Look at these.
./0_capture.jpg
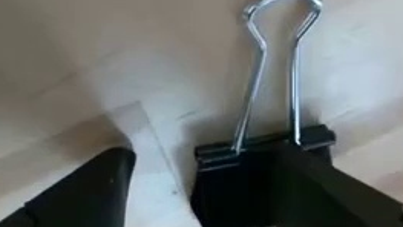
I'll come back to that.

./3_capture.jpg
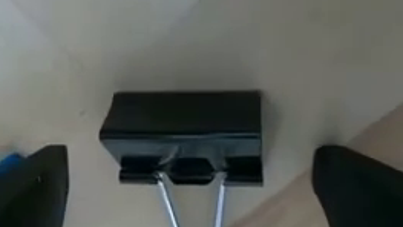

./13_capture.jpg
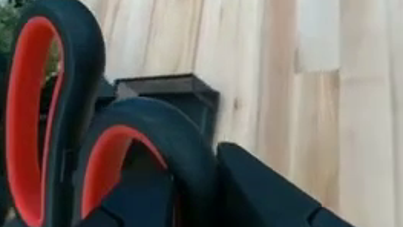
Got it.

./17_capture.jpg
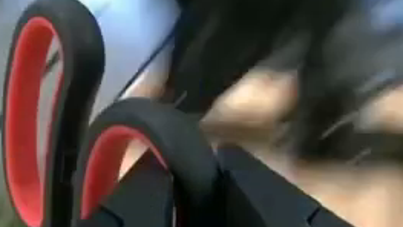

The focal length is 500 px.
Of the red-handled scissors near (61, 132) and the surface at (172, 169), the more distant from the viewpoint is the red-handled scissors near (61, 132).
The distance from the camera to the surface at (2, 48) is 320 cm.
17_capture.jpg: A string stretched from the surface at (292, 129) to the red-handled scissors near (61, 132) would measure 72 cm.
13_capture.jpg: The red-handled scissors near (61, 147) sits 12 cm from the camera.
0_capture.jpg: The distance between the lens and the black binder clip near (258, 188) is 11 cm.
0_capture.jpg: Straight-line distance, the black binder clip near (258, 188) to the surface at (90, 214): 4 cm.
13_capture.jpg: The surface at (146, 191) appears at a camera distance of 8 cm.
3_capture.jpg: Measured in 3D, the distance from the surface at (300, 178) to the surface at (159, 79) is 3 cm.
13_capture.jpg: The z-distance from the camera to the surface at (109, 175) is 11 cm.
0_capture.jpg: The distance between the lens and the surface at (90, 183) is 8 cm.
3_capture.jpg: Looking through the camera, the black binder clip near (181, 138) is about 9 cm away.
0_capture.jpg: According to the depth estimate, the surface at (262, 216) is 11 cm from the camera.
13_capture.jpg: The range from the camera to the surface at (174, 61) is 58 cm.
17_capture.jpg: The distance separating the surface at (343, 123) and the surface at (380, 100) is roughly 11 cm.
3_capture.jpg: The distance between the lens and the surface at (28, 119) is 10 cm.
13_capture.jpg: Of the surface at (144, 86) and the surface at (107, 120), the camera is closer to the surface at (107, 120).
